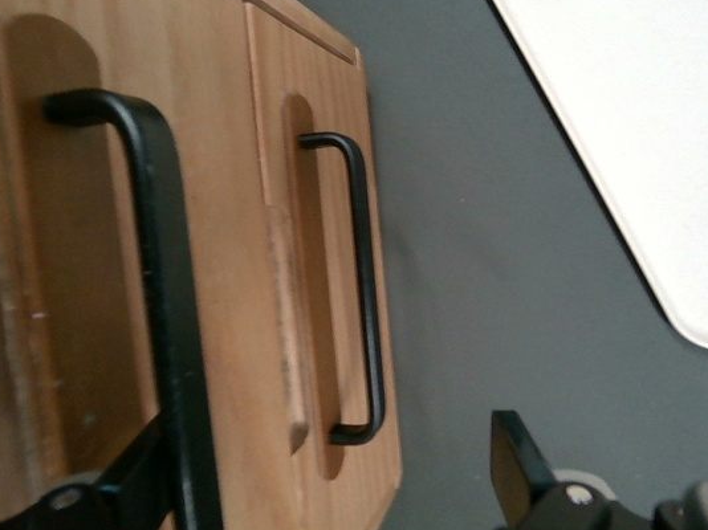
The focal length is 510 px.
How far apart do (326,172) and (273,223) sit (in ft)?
0.228

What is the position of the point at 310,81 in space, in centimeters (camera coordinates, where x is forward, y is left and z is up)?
(28.0, 2.4, 10.2)

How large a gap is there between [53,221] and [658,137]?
34.7 cm

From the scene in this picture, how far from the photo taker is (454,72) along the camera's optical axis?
0.365 metres

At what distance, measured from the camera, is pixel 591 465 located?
14.70 inches

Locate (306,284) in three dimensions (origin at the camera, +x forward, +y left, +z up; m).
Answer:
(0.257, 0.023, -0.009)

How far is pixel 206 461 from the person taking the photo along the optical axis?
0.131m

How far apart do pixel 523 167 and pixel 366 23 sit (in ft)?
0.529

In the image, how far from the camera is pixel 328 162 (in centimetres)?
29.2

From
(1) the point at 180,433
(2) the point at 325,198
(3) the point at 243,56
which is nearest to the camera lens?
(1) the point at 180,433

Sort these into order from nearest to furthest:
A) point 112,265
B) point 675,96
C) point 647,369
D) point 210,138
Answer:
point 112,265, point 210,138, point 675,96, point 647,369

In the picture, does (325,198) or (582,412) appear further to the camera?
(582,412)

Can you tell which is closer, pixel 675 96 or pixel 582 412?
pixel 675 96

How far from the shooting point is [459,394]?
0.401m

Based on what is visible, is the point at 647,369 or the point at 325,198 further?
the point at 647,369

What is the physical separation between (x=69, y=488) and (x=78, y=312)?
48mm

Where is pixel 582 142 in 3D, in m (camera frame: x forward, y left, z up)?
(0.342, -0.157, 0.084)

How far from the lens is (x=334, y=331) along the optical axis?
284 millimetres

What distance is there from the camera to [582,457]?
37.5cm

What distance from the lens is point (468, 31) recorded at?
0.357 metres

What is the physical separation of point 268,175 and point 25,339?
0.125 meters

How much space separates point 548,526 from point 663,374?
31.7 centimetres

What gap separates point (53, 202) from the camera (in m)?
0.131
